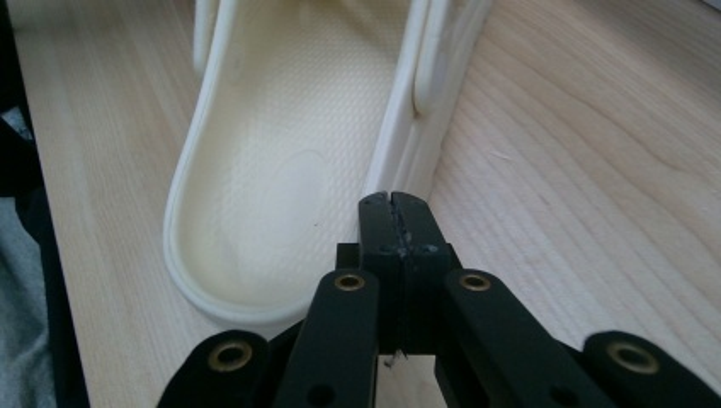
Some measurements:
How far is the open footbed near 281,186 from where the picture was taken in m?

0.175 m

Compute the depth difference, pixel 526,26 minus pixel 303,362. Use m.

0.131 m

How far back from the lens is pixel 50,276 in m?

0.182 m

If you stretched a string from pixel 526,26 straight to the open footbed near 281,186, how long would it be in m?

0.144 m

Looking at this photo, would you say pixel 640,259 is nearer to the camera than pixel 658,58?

yes

